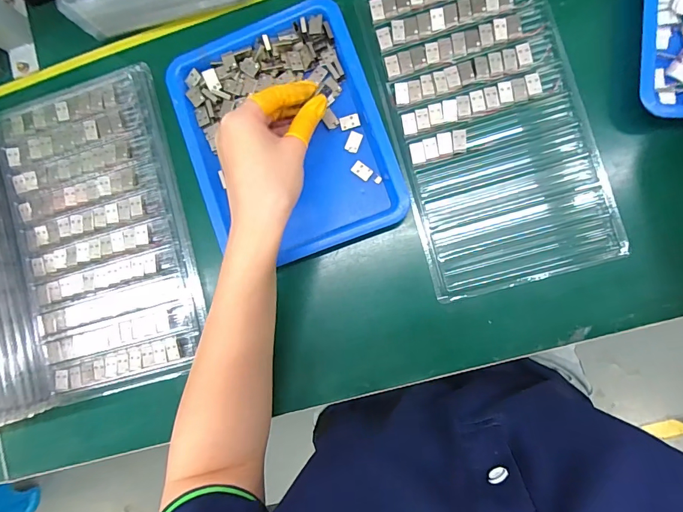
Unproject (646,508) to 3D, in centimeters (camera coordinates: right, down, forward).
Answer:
(14.4, 11.9, 18.3)

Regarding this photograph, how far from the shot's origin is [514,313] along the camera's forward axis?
34.1 cm

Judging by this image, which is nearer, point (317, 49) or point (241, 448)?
point (241, 448)

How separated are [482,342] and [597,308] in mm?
101

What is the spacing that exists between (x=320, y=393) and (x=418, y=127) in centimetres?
25.8

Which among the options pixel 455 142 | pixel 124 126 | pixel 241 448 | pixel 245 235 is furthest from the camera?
pixel 124 126

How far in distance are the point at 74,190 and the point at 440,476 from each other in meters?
0.401

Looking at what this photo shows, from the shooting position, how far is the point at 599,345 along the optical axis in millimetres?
1067

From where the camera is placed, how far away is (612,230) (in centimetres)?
32.7

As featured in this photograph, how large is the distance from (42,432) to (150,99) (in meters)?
0.353

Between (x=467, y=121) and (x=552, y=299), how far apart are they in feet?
0.568

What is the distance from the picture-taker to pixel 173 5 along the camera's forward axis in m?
0.384

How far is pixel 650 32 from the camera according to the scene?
31.1 centimetres

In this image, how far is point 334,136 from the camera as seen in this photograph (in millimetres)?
365

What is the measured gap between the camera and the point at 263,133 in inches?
11.11

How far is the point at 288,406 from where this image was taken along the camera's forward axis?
35.7 cm

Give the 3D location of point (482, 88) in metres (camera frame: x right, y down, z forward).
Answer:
(0.126, -0.149, 0.344)

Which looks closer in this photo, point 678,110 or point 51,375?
point 678,110

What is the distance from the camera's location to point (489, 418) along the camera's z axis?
10.03 inches

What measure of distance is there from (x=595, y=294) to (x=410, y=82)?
24.8 cm

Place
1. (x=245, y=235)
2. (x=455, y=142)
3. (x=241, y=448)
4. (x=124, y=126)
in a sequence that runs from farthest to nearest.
(x=124, y=126), (x=455, y=142), (x=241, y=448), (x=245, y=235)

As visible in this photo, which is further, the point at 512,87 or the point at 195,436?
the point at 512,87

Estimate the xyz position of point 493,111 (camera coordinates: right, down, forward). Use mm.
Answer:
(135, -128, 342)
